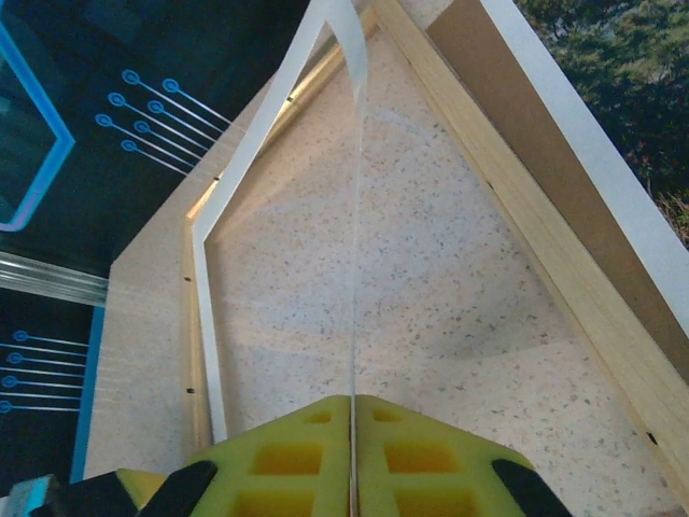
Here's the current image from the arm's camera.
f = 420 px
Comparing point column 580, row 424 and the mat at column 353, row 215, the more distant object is the mat at column 353, row 215.
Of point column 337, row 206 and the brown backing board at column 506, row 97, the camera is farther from point column 337, row 206.
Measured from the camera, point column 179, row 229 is 57.0 cm away.
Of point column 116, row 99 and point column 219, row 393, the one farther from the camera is point column 116, row 99.
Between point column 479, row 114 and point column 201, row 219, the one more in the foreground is point column 479, row 114.
